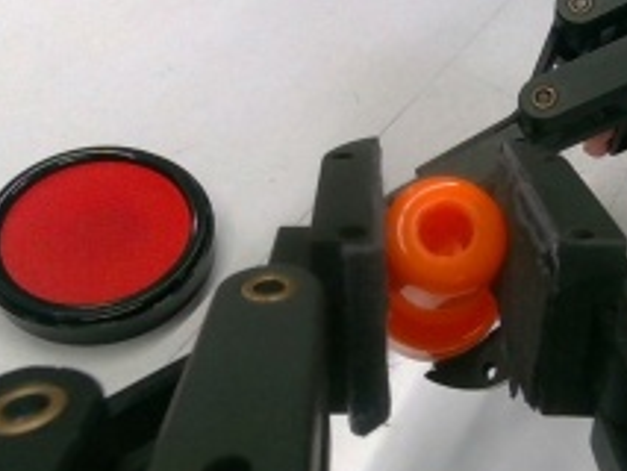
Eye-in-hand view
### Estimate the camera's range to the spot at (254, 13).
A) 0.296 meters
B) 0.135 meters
A

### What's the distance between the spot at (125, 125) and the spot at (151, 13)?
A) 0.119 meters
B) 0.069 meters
B

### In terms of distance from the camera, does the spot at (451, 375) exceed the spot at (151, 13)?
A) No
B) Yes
A

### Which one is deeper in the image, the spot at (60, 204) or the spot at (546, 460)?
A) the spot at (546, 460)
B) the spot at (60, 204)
B

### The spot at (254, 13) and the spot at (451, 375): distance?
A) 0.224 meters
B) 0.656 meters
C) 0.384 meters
A

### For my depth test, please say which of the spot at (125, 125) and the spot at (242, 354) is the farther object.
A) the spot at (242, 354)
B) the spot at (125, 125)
B

